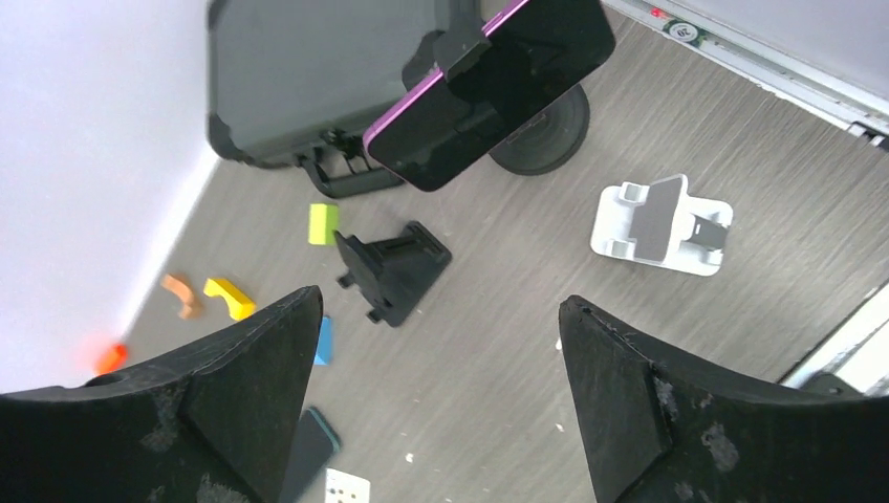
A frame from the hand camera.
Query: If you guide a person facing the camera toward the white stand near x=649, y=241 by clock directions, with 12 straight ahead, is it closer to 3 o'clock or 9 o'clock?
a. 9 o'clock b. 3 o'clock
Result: a
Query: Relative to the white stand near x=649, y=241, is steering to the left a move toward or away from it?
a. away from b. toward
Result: a
